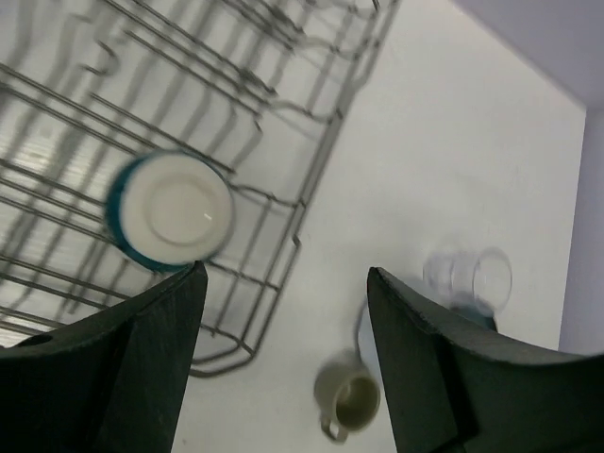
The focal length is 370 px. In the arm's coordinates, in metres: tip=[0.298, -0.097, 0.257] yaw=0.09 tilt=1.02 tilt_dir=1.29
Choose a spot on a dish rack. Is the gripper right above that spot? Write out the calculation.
Dish rack: at (246, 85)
Going straight down, the gripper lands at: (183, 256)
Gap right in the picture ≈ 0.077 m
Gap up in the picture ≈ 0.183 m
Picture right, in the arm's axes = (cos(yaw), sin(yaw)) = (cos(0.09), sin(0.09)) = (0.996, 0.090)
Picture up, in the arm's axes = (-sin(yaw), cos(yaw)) = (-0.090, 0.996)
Move = gap right · picture right + gap up · picture up = 0.077 · (0.996, 0.090) + 0.183 · (-0.090, 0.996) = (0.060, 0.189) m
New position = tip + move = (0.298, -0.097) + (0.060, 0.189) = (0.358, 0.092) m
Distance to move = √(0.060² + 0.189²) = 0.198 m
Lined up (within 0.02 m)? 0.198 ≥ 0.02, so no
